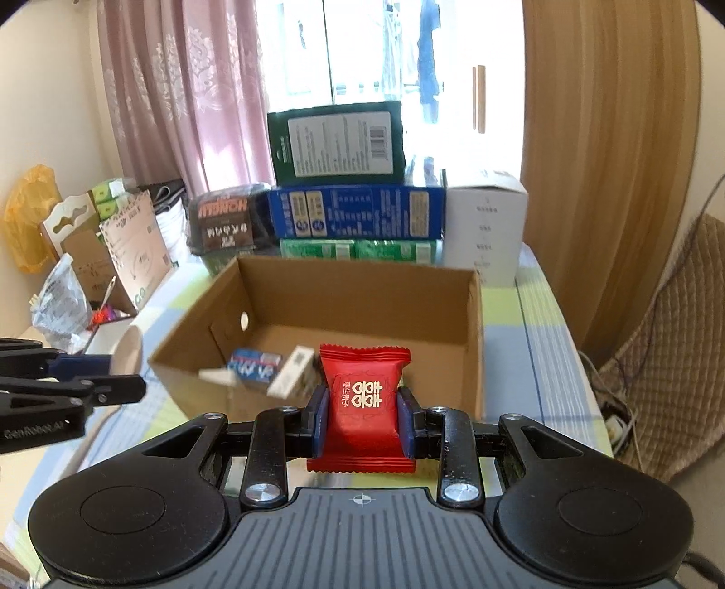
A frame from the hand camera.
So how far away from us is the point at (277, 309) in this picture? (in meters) 0.507m
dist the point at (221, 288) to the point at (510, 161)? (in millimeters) 632mm
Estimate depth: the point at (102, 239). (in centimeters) 94.0cm
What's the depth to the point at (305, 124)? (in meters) 0.432m
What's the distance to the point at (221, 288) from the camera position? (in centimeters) 42.8cm
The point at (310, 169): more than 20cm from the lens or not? yes
